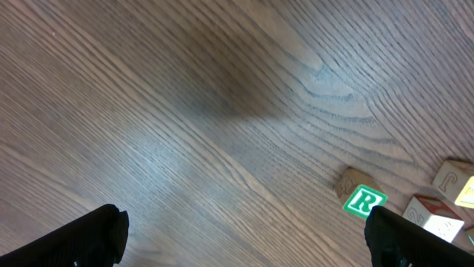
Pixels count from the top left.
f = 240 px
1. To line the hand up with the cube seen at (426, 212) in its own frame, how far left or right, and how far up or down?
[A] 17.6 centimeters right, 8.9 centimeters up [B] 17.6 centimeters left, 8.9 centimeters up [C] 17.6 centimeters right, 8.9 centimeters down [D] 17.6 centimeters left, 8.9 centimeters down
C
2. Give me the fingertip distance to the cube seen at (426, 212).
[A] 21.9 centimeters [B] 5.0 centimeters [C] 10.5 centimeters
A
